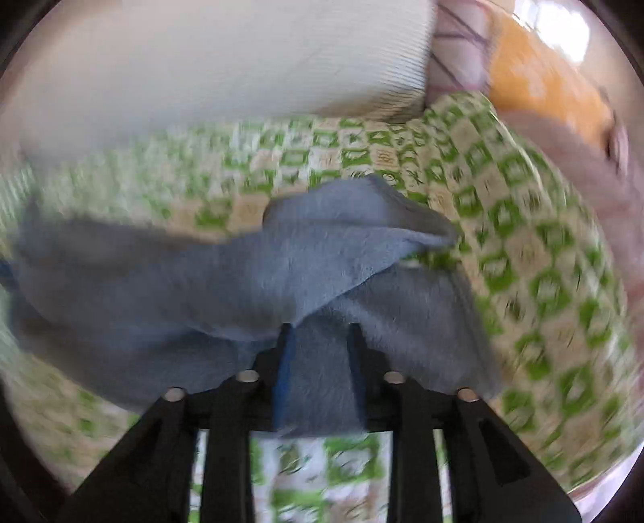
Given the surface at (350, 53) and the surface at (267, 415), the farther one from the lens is the surface at (350, 53).
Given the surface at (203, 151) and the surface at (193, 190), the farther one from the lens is the surface at (203, 151).
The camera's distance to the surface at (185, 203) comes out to 23.4 cm.
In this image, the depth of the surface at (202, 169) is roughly 26.6 cm.
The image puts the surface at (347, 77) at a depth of 32.5 cm.
